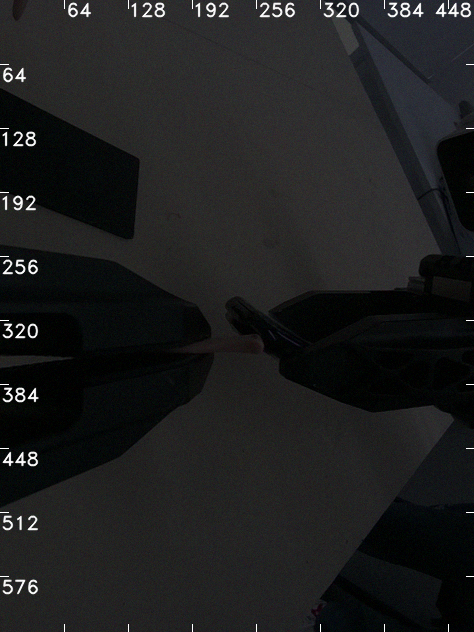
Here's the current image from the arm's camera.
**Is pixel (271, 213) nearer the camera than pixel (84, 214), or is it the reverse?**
Pixel (84, 214) sits closer.

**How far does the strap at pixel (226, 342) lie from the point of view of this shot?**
It's about 91 mm away.

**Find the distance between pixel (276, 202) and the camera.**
Depth: 304 mm.

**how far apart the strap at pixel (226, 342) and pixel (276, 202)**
Around 234 mm.

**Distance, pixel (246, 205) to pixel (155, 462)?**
Somewhere around 184 mm.

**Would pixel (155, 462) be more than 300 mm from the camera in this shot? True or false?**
False

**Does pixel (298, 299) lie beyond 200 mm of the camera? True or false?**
False

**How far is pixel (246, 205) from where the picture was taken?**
Roughly 276 mm from the viewpoint.

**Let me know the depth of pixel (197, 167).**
Looks like 257 mm.

